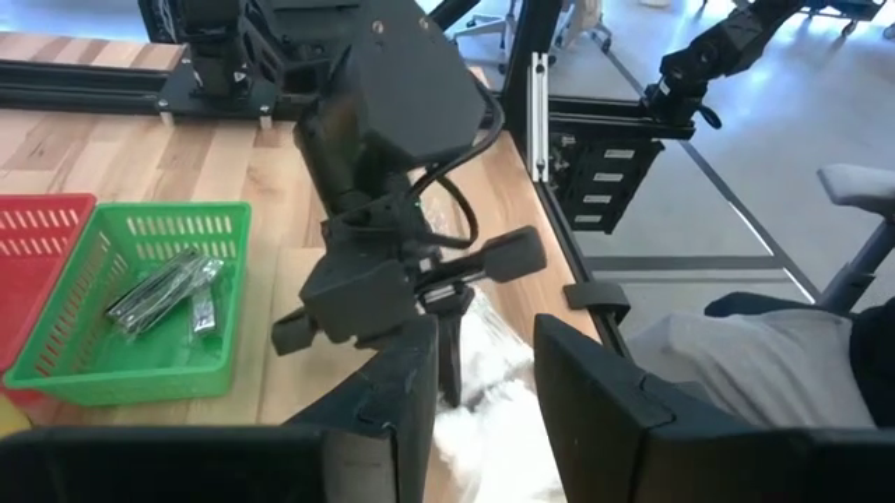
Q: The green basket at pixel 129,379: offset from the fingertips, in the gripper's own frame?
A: 7.8 inches left; 4.0 inches down; 4.8 inches forward
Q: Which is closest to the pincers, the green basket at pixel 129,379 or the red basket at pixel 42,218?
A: green basket
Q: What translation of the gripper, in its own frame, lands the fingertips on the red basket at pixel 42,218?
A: 12.7 inches left; 1.4 inches down; 9.2 inches forward
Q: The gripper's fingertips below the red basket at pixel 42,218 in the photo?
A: yes
